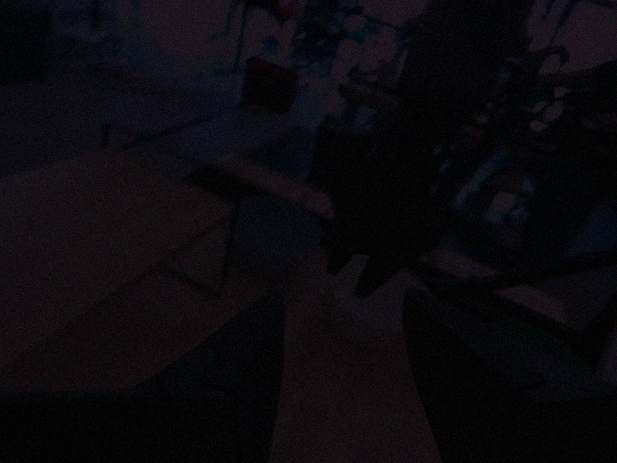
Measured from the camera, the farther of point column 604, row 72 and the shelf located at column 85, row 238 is point column 604, row 72.
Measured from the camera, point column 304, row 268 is 2 feet away.
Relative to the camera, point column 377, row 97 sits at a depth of 7 feet.
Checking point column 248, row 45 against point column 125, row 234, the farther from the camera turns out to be point column 248, row 45.
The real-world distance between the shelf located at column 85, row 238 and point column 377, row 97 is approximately 6 feet.
